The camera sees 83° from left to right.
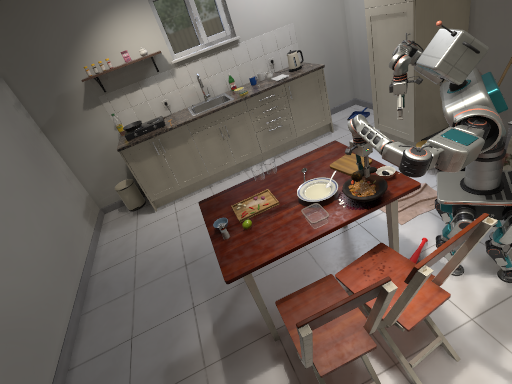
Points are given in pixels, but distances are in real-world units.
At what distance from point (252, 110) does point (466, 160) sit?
268.6 cm

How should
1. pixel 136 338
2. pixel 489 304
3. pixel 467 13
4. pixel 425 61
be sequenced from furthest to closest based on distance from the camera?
pixel 467 13 > pixel 136 338 > pixel 489 304 > pixel 425 61

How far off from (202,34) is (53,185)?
7.976 feet

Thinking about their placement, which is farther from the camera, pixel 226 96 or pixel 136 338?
pixel 226 96

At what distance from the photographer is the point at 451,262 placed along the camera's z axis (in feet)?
3.936

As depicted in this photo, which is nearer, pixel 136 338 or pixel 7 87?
pixel 136 338

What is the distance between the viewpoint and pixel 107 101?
3458 millimetres

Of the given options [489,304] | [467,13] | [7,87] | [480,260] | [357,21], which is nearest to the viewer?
[489,304]

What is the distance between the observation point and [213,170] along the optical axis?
366.3 centimetres

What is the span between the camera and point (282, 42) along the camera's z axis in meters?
3.816

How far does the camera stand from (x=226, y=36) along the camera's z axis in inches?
143.75

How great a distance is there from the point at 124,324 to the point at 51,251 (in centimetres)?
96.1

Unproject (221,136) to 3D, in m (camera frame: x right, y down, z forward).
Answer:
(-0.418, -0.672, 3.504)

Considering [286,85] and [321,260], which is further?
[286,85]

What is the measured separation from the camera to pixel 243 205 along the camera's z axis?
178.2 cm

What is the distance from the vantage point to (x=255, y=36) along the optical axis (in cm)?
368.2

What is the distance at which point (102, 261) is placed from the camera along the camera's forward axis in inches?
122.58

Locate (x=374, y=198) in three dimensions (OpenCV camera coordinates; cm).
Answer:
(58.3, 3.2, 142.5)

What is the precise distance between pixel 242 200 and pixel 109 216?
2826 millimetres

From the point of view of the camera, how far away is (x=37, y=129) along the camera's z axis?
329.3 centimetres

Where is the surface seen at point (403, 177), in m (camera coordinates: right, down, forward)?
(0.805, -0.079, 1.579)

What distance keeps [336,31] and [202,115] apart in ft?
7.521

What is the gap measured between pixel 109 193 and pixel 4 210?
1722mm
